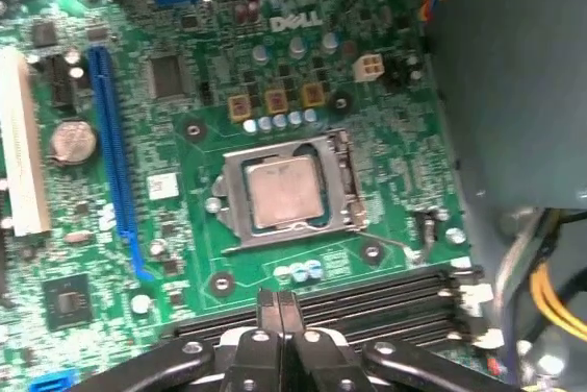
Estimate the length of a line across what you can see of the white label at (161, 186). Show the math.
Actual span ~ 1.5 cm
Edges: (147, 188), (177, 184)
Span in pixels = sqrt((177 - 147)**2 + (188 - 184)**2) = 30 px
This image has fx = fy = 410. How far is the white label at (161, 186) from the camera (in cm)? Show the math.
Distance = focal length * actual span / span in pixels = 410 * 1.5 / 30 = 20.5 cm
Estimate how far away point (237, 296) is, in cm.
19.6
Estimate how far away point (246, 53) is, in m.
0.208
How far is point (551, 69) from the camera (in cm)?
14.7
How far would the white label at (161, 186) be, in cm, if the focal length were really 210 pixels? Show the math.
Distance = focal length * actual span / span in pixels = 210 * 1.5 / 30 = 10.5 cm
